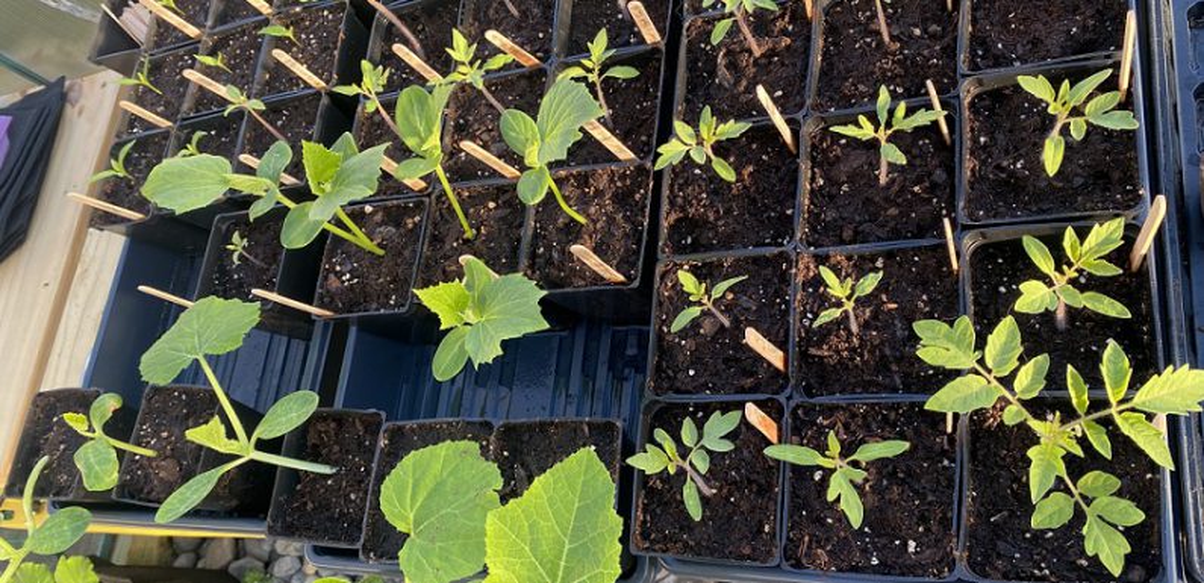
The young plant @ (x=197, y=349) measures 0.10 m across.
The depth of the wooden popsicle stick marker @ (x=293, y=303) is 0.76 m.
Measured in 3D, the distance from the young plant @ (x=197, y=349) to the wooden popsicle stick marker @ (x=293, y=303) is 0.08 m.
